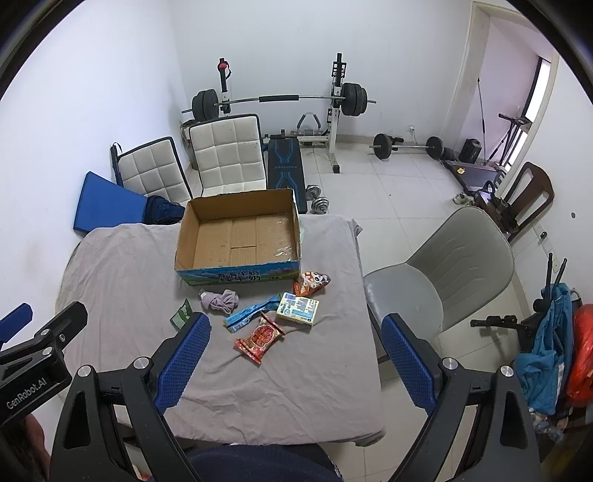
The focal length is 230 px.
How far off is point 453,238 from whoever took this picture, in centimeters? 88.5
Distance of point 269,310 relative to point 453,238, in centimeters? 89.2
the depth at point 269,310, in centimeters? 58.2
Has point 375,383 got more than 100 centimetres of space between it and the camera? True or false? false
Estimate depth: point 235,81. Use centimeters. 196.2
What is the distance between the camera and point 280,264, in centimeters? 55.2
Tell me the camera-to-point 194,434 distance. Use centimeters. 37.8
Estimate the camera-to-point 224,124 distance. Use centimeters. 118.0
